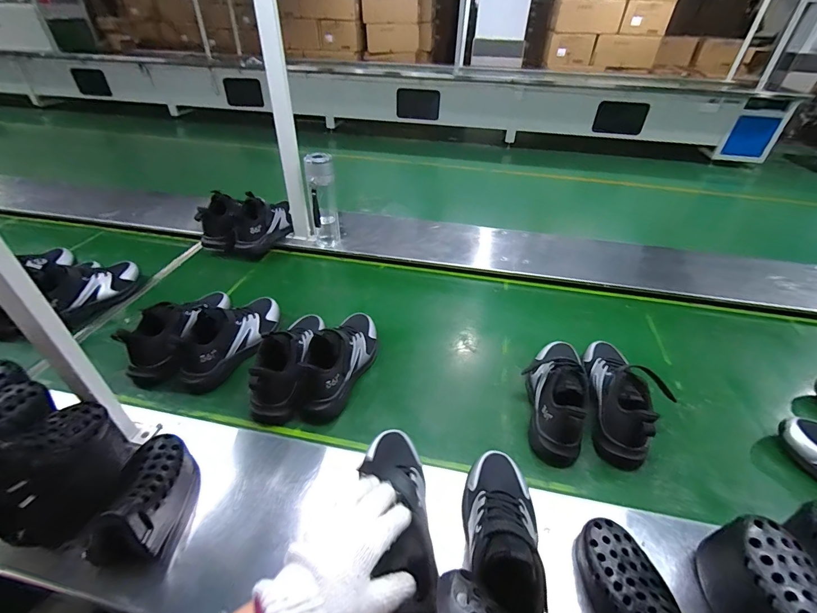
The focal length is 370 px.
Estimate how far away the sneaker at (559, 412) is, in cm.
63.5
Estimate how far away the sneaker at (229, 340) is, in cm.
73.0
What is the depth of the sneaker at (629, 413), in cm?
63.1
